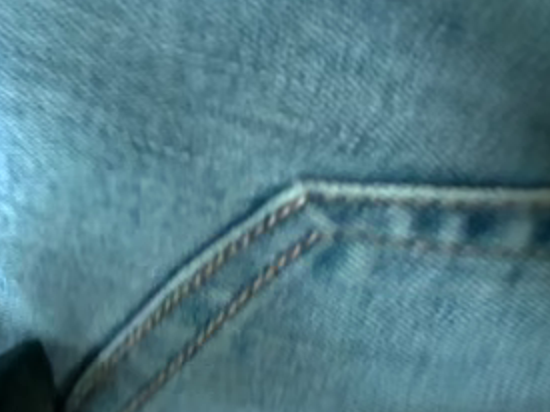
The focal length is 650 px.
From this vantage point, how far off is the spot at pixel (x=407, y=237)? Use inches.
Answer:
3.7 in.
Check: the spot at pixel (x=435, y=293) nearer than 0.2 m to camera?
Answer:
Yes.
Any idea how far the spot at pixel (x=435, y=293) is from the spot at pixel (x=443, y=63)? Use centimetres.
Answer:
3.5 cm.
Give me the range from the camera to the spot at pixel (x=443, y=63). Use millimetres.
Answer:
85 mm.
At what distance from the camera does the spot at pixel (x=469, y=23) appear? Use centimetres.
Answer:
8.2 cm.
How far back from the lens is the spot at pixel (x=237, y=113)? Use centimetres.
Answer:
9.3 cm.
